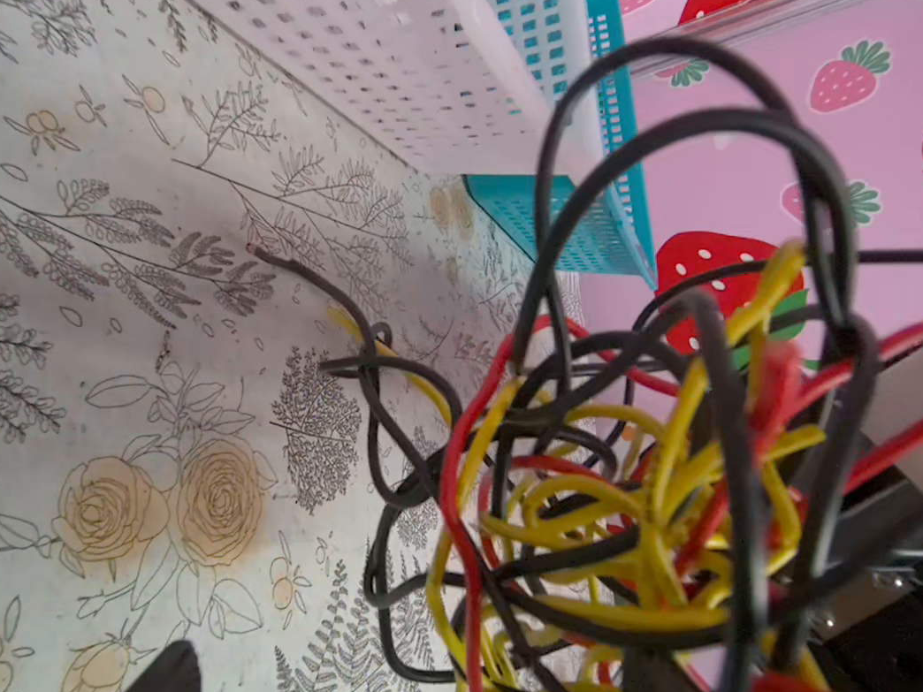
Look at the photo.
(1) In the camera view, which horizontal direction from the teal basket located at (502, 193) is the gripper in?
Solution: Left.
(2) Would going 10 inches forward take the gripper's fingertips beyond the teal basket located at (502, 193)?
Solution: No.
